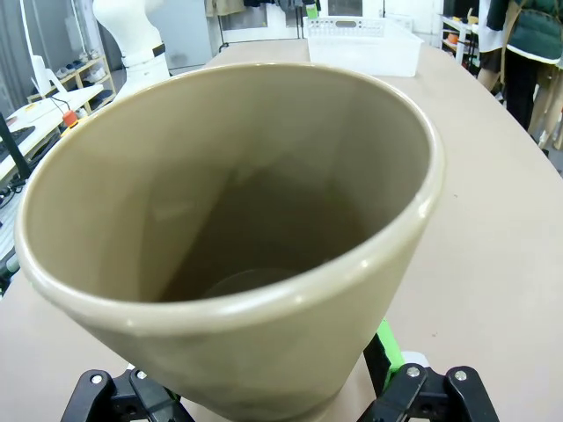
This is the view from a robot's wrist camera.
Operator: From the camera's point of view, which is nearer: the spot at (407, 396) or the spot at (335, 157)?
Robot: the spot at (407, 396)
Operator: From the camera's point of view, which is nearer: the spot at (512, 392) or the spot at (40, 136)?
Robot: the spot at (512, 392)
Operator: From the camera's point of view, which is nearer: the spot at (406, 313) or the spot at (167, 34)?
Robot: the spot at (406, 313)
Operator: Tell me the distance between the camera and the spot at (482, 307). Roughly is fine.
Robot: about 7 inches
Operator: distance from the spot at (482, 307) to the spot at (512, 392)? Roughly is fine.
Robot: about 3 inches
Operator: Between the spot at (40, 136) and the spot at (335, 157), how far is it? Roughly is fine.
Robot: about 38 inches
